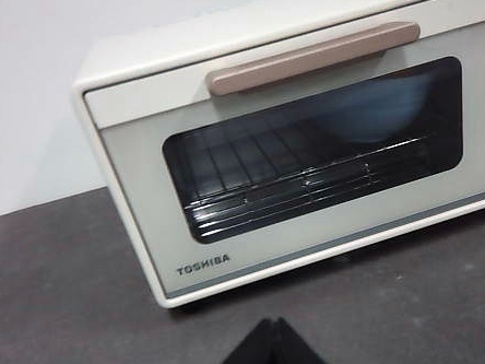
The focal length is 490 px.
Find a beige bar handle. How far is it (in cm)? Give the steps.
Pixel: (224, 81)
Edges: (209, 86), (418, 28)
Size in the image = √((418 - 209)² + (86 - 28)²) = 217 px
Real size ≈ 13.5 cm
Distance from the camera = focal length · real size / size in the image = 490 · 13.5 / 217 = 30.5 cm
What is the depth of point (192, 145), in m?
0.344
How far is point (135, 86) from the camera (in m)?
0.314
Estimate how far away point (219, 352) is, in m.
0.379
